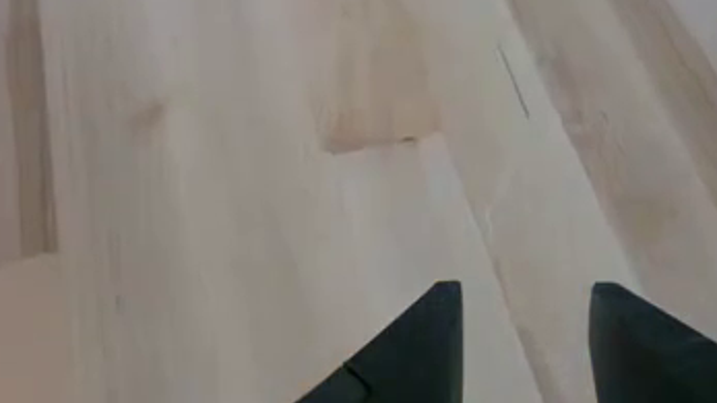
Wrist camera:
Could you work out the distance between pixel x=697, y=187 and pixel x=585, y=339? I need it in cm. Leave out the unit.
7.7
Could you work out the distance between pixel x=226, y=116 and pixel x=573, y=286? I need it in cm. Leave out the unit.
13.6
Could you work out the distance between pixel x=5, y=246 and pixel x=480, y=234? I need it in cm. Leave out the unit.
15.1
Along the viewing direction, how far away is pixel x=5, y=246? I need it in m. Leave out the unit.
0.229
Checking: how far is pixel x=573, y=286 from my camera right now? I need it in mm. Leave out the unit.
218
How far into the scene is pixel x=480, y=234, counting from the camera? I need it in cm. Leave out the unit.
22.8
